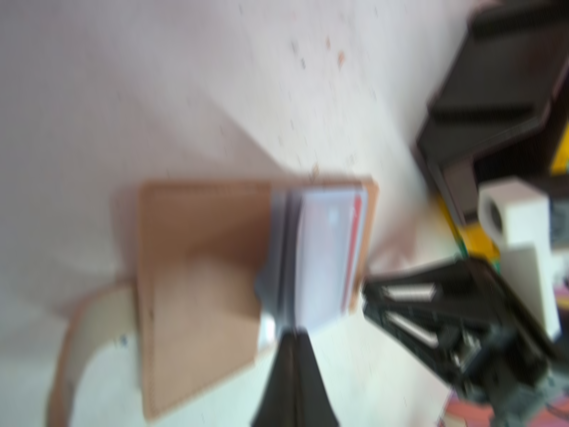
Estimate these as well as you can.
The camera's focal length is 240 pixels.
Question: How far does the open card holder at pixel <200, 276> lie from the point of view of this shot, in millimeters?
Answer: 115 mm

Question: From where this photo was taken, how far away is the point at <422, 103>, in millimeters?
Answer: 200 mm

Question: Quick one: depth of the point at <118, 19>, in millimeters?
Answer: 78 mm

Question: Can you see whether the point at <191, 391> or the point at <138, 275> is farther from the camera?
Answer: the point at <191, 391>

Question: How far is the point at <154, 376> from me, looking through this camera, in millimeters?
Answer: 116 mm

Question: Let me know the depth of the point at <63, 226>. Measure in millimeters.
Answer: 84 mm

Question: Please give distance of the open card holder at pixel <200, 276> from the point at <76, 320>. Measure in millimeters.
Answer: 46 mm

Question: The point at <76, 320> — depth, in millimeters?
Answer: 94 mm

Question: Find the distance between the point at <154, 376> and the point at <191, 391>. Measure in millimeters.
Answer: 26 mm

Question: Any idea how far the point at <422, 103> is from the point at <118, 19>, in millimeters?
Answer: 214 mm

